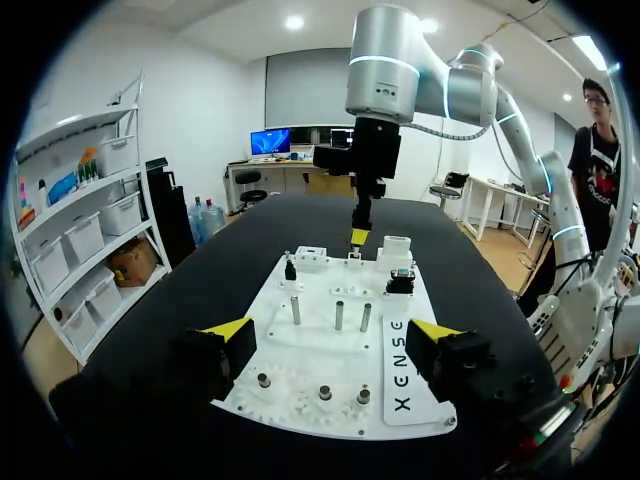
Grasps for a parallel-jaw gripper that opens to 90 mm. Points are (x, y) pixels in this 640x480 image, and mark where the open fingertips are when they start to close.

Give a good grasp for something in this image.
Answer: [[275, 280], [308, 279]]

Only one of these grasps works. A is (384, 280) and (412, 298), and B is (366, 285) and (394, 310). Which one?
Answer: A

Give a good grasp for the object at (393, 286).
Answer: [[385, 278], [413, 300]]

